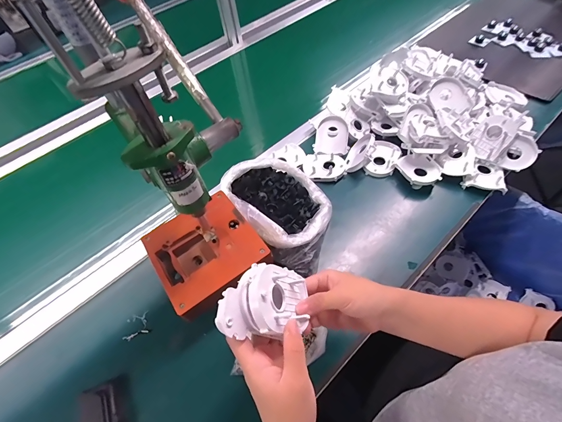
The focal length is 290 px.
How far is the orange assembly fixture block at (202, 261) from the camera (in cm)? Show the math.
Endpoints: (164, 289), (254, 229)
True size ≈ 16.9 cm
Apparent size = √((254 - 164)² + (289 - 229)²) = 108 px
Depth = focal length × true size / apparent size = 290 × 16.9 / 108 = 45.4 cm
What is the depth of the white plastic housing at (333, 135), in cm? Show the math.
Endpoints: (331, 115), (330, 153)
True size ≈ 8.2 cm
Apparent size = √((331 - 330)² + (153 - 115)²) = 38 px
Depth = focal length × true size / apparent size = 290 × 8.2 / 38 = 62.6 cm
